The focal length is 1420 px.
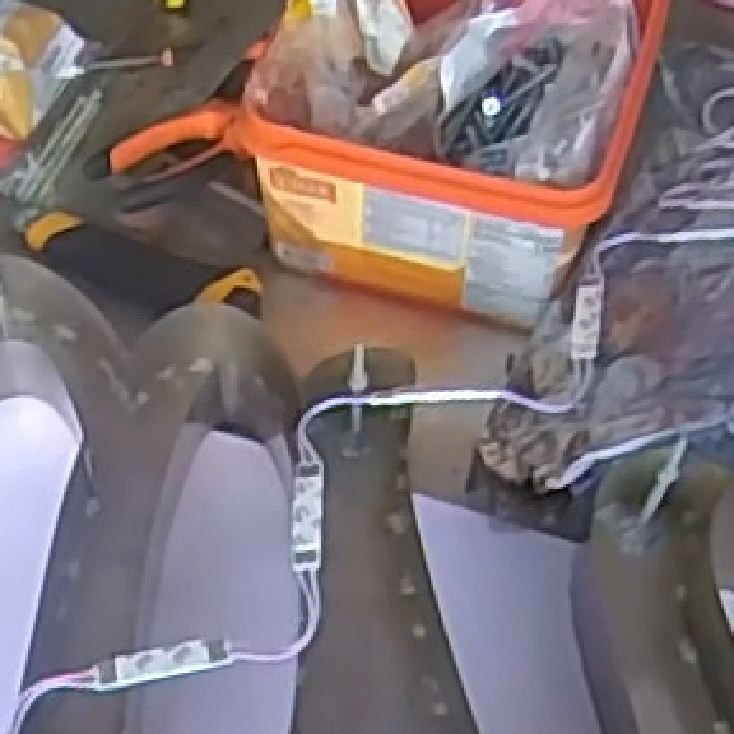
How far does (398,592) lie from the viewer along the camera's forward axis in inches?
27.06

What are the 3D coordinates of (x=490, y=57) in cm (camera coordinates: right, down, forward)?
(6.4, -16.2, 75.3)

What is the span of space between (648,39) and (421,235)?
0.159 metres

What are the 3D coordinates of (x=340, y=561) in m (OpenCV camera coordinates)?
(-0.013, 0.095, 0.695)

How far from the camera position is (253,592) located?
66.9 cm

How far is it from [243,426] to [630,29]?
288 mm

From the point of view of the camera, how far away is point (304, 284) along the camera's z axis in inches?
31.43

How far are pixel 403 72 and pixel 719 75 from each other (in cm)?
20.6

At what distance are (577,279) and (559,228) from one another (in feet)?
0.154

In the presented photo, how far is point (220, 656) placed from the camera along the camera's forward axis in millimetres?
596

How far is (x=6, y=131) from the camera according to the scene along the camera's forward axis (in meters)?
0.836

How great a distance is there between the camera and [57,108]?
2.822ft

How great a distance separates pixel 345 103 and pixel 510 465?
0.216 m

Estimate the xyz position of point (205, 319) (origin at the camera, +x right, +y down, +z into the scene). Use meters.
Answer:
(-0.084, -0.025, 0.737)

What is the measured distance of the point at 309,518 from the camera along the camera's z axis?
641 millimetres

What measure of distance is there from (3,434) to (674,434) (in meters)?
0.328

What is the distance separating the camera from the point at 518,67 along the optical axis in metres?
0.793

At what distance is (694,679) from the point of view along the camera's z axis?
663 millimetres
